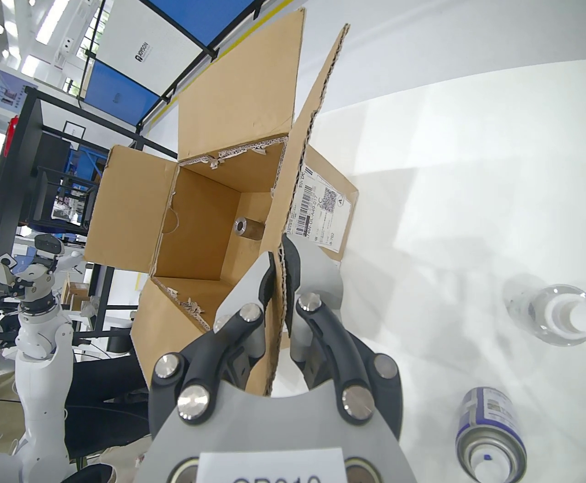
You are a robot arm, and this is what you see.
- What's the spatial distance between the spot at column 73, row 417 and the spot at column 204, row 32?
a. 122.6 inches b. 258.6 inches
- a.
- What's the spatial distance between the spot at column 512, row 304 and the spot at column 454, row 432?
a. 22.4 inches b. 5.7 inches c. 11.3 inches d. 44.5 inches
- b.
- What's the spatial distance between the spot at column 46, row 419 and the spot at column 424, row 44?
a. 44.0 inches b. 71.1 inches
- b.
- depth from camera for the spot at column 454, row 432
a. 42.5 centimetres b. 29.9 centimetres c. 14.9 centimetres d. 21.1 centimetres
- d.
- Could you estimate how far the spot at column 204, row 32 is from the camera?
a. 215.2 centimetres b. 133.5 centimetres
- a.
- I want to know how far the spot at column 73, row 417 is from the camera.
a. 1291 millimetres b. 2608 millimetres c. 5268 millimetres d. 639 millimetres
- d.
